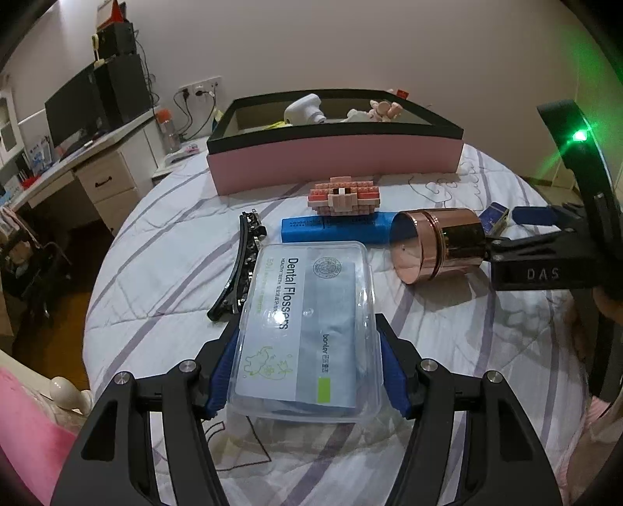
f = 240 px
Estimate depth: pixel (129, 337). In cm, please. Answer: From the lens, pixel (129, 337) is about 11.8cm away.
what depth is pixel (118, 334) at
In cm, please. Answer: Along the camera's viewing axis, pixel (118, 334) is 11.9cm out.
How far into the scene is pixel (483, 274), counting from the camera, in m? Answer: From where the picture was taken, pixel (483, 274) is about 0.138m away.
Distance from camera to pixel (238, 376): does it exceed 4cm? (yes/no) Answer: yes
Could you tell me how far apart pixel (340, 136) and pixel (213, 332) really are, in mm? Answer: Pixel (213, 332) lies at a distance from pixel (340, 136) of about 188mm.
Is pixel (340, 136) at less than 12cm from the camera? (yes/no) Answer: no
